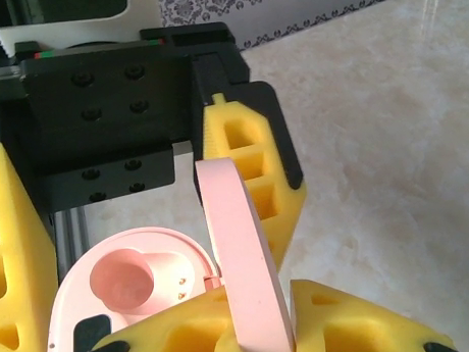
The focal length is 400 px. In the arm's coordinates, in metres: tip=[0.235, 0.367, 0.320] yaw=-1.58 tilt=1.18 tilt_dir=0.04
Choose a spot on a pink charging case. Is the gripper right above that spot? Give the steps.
Pink charging case: pixel (144, 270)
Where the gripper would land: (279, 298)
Gap right in the image ≈ -0.035 m
Gap up in the image ≈ 0.010 m
Image right, in the arm's axes = (cos(yaw), sin(yaw)) = (cos(-1.58), sin(-1.58)) = (-0.009, -1.000)
Image up, in the arm's axes = (-sin(yaw), cos(yaw)) = (1.000, -0.009)
Move = gap right × image right + gap up × image up = -0.035 × (-0.009, -1.000) + 0.010 × (1.000, -0.009) = (0.010, 0.035) m
New position = tip + move = (0.235, 0.367) + (0.010, 0.035) = (0.245, 0.402) m
Distance to move = √(0.010² + 0.035²) = 0.036 m
Lined up (within 0.02 m)? 0.036 ≥ 0.02, so no
